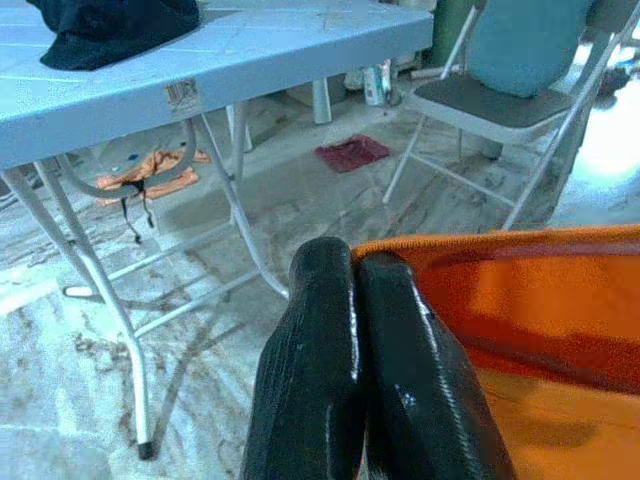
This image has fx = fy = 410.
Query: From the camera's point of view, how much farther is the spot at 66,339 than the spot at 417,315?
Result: 96.5 cm
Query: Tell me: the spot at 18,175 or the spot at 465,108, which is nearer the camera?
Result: the spot at 18,175
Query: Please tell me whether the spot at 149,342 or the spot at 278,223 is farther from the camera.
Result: the spot at 278,223
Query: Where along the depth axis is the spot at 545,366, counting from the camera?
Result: 12.0 cm
